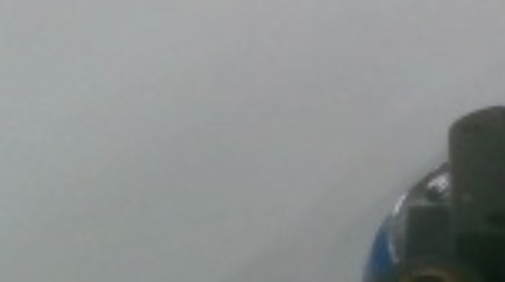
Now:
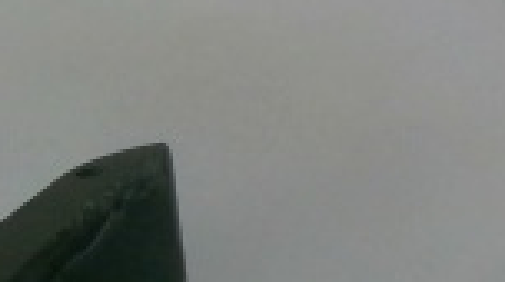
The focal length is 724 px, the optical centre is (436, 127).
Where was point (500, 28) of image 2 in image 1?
out of view
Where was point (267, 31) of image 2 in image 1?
out of view
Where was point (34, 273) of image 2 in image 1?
on the gripper
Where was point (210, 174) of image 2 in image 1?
out of view
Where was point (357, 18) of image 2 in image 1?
out of view
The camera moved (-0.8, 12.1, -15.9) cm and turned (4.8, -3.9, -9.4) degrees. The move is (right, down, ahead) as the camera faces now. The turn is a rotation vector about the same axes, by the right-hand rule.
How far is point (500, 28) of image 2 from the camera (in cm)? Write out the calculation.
In image 1: out of view, so can't triangulate
Depth ≈ 25.0 cm
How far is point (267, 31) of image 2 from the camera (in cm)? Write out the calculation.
In image 1: out of view, so can't triangulate
Depth ≈ 24.0 cm
